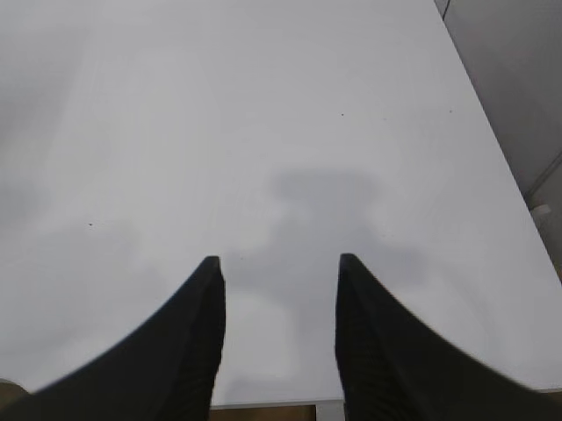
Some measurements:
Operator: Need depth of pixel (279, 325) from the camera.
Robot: about 12.6in
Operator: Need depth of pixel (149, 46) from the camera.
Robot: about 19.0in
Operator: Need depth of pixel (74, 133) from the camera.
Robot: about 16.1in
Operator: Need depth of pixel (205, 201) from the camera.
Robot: about 14.7in
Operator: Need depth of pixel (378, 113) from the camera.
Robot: about 17.4in
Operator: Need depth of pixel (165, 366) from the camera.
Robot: about 2.7in
